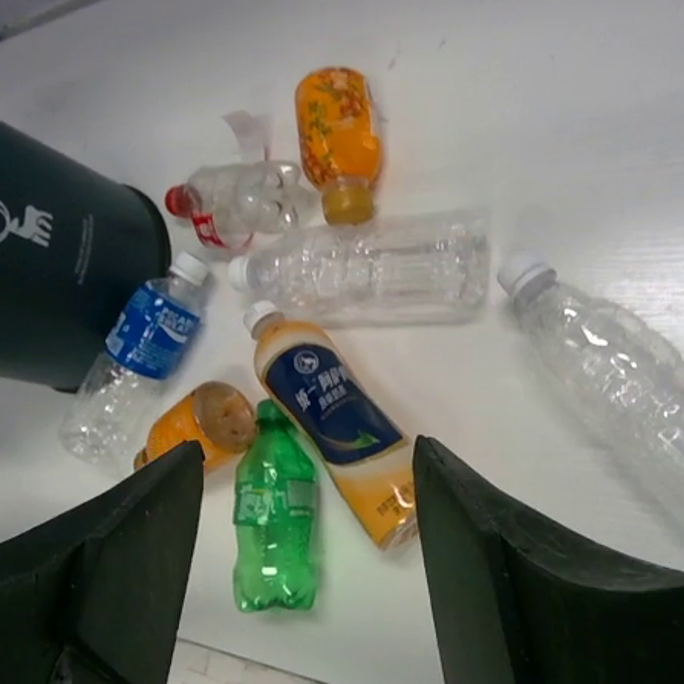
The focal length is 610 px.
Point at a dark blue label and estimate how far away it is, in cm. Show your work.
Location: (306, 375)
Edges: (303, 428), (356, 384)
Span in the image = sqrt((356 - 303)^2 + (428 - 384)^2) = 69 px
Real span: about 4.9 cm
Distance = focal length * real span / span in the image = 610 * 4.9 / 69 = 43.3 cm
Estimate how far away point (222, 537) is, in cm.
51.7
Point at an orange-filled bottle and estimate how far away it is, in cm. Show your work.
Location: (334, 106)
Edges: (331, 67), (349, 224)
Span in the image = sqrt((349 - 331)^2 + (224 - 67)^2) = 158 px
Real span: about 12.2 cm
Distance = focal length * real span / span in the image = 610 * 12.2 / 158 = 47.1 cm
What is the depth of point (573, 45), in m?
0.437
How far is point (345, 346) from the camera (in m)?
0.489
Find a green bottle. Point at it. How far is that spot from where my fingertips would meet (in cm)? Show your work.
Where the fingertips would meet: pixel (307, 450), depth: about 14.9 cm
Green bottle: pixel (276, 574), depth: about 42.8 cm
Forward = object depth - fingertip depth = 42.8 - 14.9 = 27.9 cm
Right of the fingertips: about -3.2 cm
Down from the fingertips: about 12.4 cm
Distance = sqrt(forward^2 + right^2 + down^2) = sqrt(27.9^2 + (-3.2)^2 + 12.4^2) = 30.7 cm
